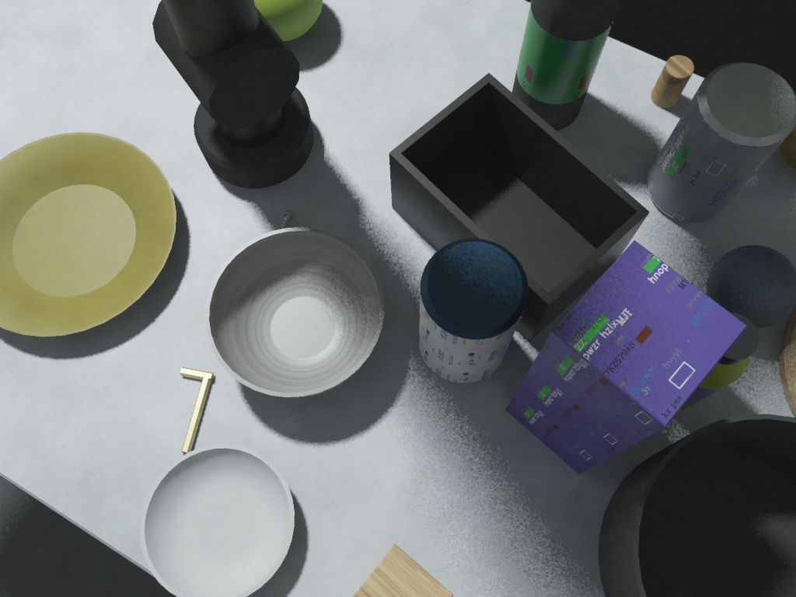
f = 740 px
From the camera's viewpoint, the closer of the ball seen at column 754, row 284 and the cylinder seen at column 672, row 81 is the ball.
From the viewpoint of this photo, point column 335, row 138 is 62.7 centimetres away.
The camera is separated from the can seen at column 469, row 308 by 44.4 centimetres.
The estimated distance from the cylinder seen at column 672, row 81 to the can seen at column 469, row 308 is 29.8 centimetres.
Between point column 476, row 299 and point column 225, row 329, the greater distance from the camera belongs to point column 225, row 329.
